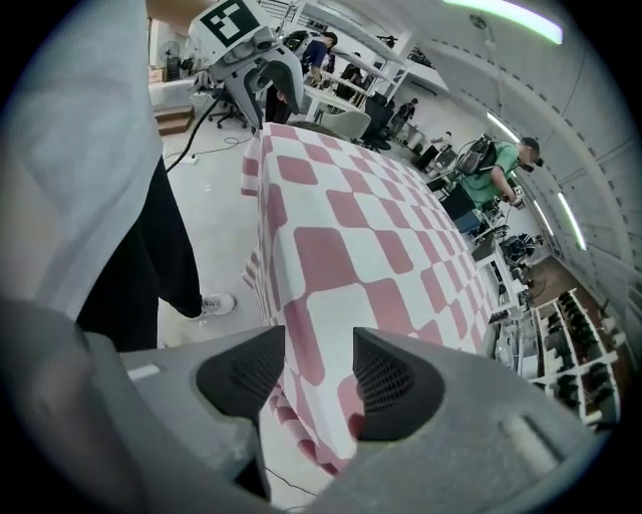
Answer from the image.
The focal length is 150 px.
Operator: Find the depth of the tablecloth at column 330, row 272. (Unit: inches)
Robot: I'd estimate 7.2 inches.
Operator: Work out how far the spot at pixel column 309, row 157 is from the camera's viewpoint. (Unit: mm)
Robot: Looks like 295 millimetres.
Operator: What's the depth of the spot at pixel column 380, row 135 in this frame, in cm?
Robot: It's 223.1 centimetres away.
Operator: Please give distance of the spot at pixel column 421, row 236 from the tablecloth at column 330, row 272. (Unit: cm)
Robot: Straight line: 27.5 centimetres.
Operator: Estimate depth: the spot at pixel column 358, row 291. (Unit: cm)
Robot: Approximately 18.3 centimetres.
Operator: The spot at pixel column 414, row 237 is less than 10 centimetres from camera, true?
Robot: Nope.
